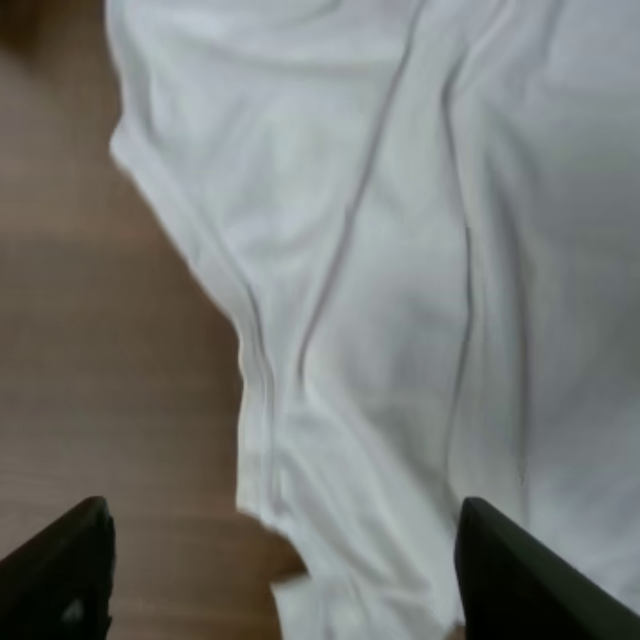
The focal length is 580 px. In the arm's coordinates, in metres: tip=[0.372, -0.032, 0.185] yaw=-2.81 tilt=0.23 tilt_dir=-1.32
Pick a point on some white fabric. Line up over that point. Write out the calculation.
White fabric: pixel (504, 201)
Spot straight below the gripper: (279, 301)
Error right in the picture: about 0.108 m
Error up in the picture: about 0.050 m
Picture right, in the arm's axes = (cos(yaw), sin(yaw)) = (cos(-2.81), sin(-2.81)) = (-0.946, -0.326)
Picture up, in the arm's axes = (-sin(yaw), cos(yaw)) = (0.326, -0.946)
Move = error right * picture right + error up * picture up = 0.108 * (-0.946, -0.326) + 0.050 * (0.326, -0.946) = (-0.086, -0.083) m
Goal = tip + move = (0.372, -0.032) + (-0.086, -0.083) = (0.286, -0.115) m
Distance to move = sqrt((-0.086)^2 + (-0.083)^2) = 0.120 m
Already lined up (within 0.02 m)? 0.120 >= 0.02, so no
